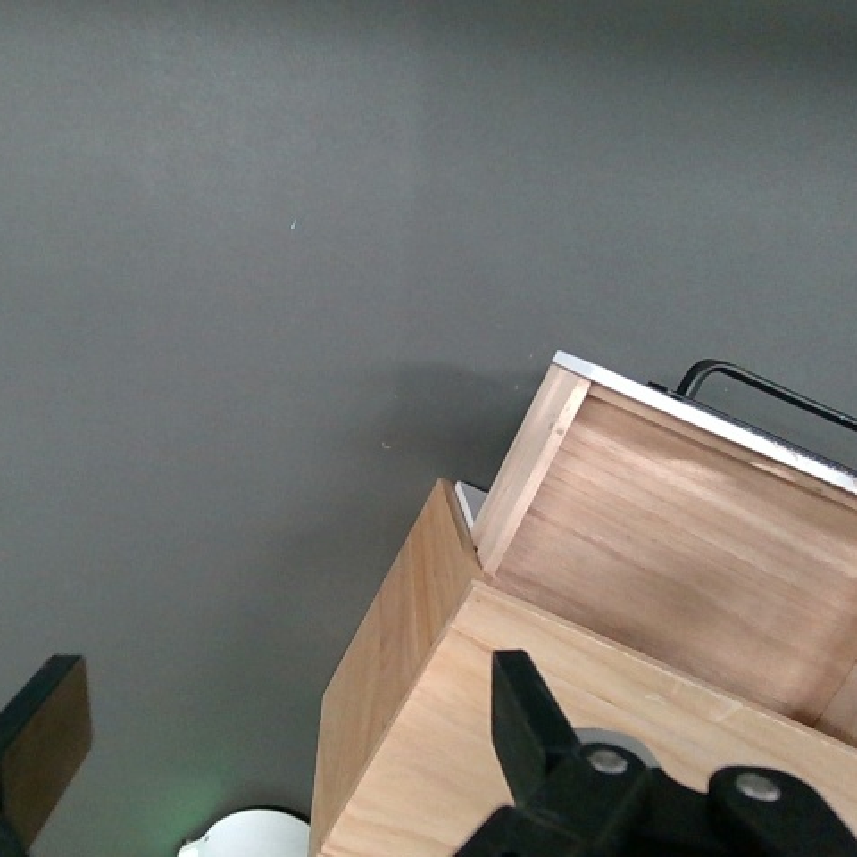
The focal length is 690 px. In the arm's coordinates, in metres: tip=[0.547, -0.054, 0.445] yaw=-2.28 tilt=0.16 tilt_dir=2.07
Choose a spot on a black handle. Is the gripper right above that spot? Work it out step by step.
Black handle: pixel (706, 366)
Where the gripper would land: (354, 384)
Gap right in the image: about 0.231 m
Gap up in the image: about 0.035 m
Image right, in the arm's axes = (cos(yaw), sin(yaw)) = (cos(-2.28), sin(-2.28)) = (-0.651, -0.759)
Image up, in the arm's axes = (-sin(yaw), cos(yaw)) = (0.759, -0.651)
Move = gap right * image right + gap up * image up = 0.231 * (-0.651, -0.759) + 0.035 * (0.759, -0.651) = (-0.124, -0.198) m
Target = tip + move = (0.547, -0.054) + (-0.124, -0.198) = (0.423, -0.252) m
Length of the move = sqrt((-0.124)^2 + (-0.198)^2) = 0.234 m
Lined up (within 0.02 m)? 0.234 >= 0.02, so no
